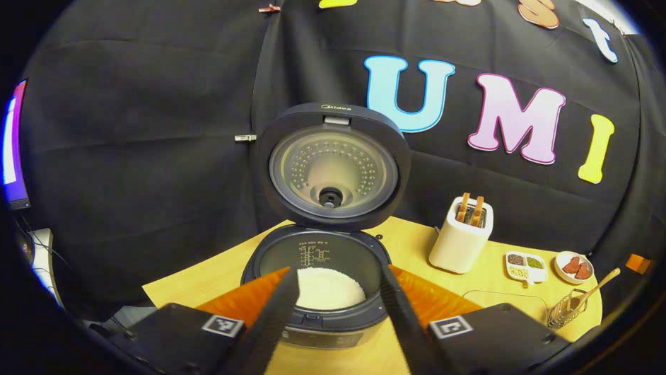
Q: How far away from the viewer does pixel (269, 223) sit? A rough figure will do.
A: 108 centimeters
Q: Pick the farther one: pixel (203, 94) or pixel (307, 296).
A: pixel (203, 94)
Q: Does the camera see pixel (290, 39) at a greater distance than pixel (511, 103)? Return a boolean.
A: true
